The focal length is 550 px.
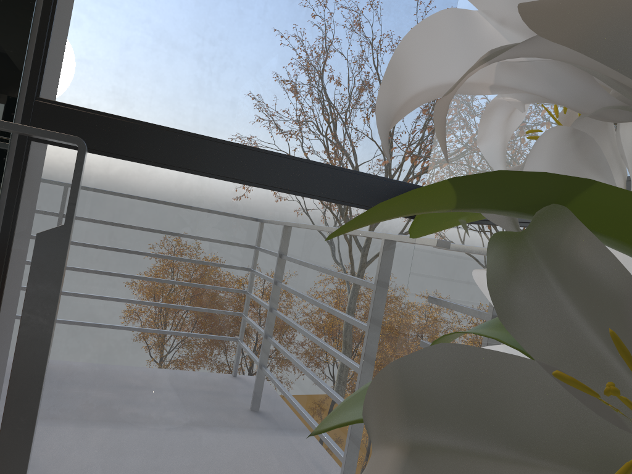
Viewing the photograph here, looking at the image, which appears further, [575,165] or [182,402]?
[182,402]

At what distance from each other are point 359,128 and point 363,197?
2.80 meters

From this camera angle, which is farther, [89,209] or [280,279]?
[280,279]

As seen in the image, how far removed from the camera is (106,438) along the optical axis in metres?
5.42

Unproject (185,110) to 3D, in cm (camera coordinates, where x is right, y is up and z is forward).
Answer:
(-87, 81, 367)

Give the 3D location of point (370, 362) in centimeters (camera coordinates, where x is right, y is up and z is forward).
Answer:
(66, -158, 659)

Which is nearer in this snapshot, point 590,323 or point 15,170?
point 590,323

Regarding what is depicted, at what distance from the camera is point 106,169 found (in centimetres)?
342

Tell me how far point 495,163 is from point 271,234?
348cm

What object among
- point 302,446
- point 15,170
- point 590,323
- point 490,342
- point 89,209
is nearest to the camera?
point 590,323

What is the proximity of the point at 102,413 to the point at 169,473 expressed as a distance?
0.92 metres

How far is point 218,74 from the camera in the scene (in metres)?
3.71

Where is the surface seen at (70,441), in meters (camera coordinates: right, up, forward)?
(-2.45, -2.10, 5.46)

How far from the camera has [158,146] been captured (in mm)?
1242

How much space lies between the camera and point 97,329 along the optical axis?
130 inches

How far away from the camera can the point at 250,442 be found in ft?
20.7

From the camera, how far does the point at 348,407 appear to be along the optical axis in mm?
283

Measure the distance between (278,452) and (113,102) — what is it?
4498mm

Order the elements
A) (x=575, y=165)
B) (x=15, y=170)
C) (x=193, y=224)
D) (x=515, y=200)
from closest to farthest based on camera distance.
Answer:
(x=515, y=200)
(x=575, y=165)
(x=15, y=170)
(x=193, y=224)

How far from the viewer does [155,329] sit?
680 cm

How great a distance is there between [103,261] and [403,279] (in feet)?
7.02

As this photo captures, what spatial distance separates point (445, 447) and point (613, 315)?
0.08m

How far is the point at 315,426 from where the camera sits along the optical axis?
611cm
